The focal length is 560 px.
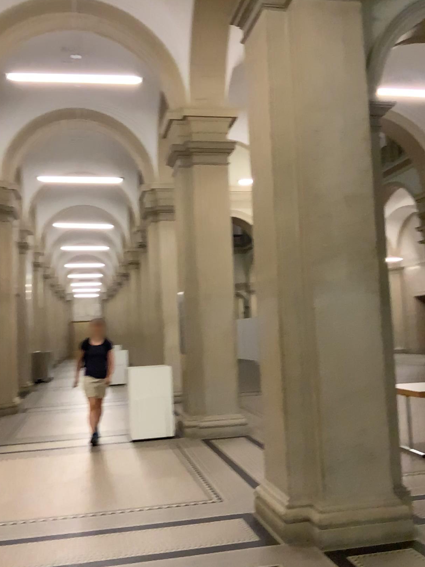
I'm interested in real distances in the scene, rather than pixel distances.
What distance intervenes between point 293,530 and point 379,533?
0.58 m

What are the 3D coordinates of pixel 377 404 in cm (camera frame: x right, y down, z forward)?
(119, 87, 404)

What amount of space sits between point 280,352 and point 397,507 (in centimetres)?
134

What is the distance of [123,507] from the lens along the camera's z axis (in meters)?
4.69

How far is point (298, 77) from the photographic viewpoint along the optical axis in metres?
4.21

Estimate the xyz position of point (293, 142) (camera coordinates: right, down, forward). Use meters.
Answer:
(0.61, -1.05, 4.22)

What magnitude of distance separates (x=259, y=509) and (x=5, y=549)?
6.16ft

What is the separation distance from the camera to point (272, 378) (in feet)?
13.9

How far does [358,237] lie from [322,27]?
1590 mm

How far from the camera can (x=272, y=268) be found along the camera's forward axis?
13.8 feet

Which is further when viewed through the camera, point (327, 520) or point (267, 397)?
point (267, 397)

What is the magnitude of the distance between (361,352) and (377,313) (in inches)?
12.2

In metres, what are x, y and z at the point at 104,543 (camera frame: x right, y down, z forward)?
(-0.76, 1.85, 3.94)

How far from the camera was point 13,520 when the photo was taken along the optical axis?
14.7 ft

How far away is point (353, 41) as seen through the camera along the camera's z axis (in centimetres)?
428

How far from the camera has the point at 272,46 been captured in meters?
4.31

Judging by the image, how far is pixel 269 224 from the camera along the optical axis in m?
4.30

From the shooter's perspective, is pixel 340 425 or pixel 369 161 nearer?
pixel 340 425

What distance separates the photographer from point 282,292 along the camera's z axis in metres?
4.16

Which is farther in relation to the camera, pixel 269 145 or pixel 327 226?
pixel 269 145

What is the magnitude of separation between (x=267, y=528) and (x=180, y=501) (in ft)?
3.12
